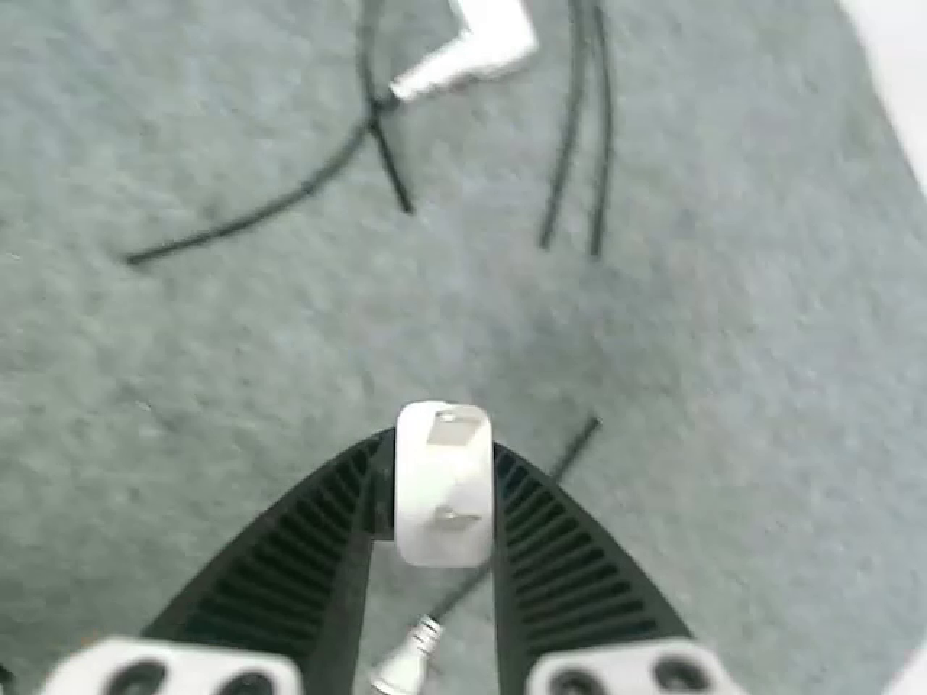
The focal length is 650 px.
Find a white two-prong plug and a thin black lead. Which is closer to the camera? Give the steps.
White two-prong plug: pixel (441, 506), depth ≈ 11.7 cm
Thin black lead: pixel (578, 445), depth ≈ 33.5 cm
Comparison: 11.7 < 33.5
Closer: white two-prong plug
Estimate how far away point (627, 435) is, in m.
0.347
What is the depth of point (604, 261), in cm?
32.9
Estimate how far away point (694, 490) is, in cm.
36.8
